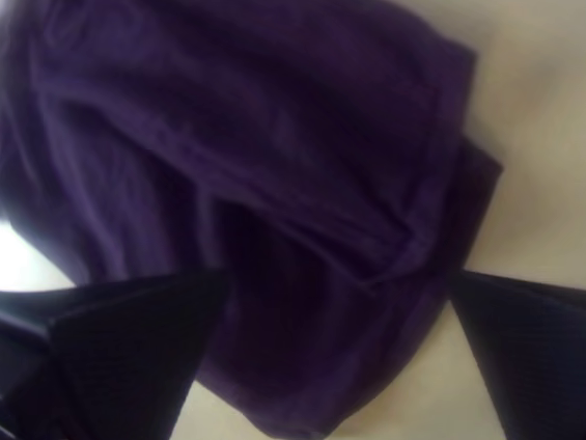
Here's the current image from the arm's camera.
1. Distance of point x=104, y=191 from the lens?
23.0 cm.
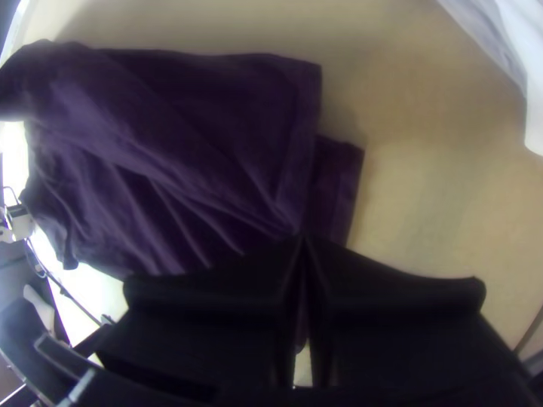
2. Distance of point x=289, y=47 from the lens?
19.8 cm.
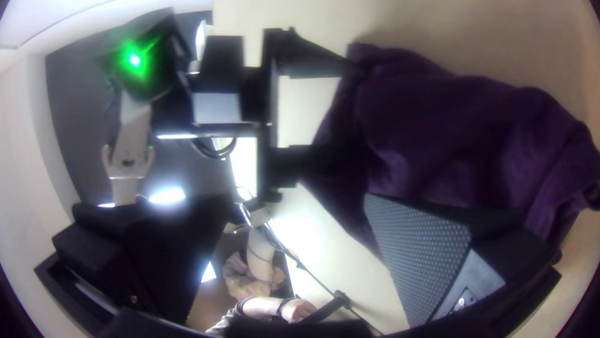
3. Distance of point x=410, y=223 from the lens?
6.2 cm.
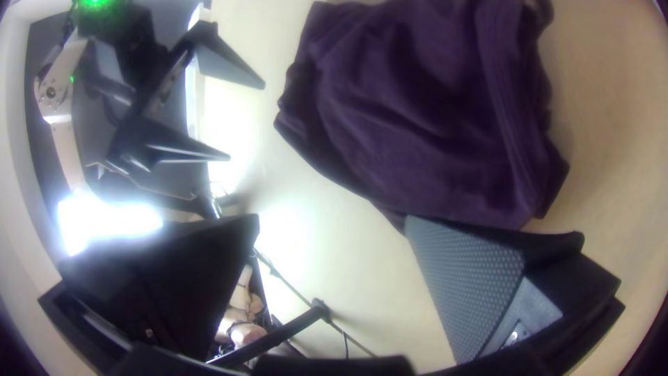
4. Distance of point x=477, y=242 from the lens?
5.6 cm.
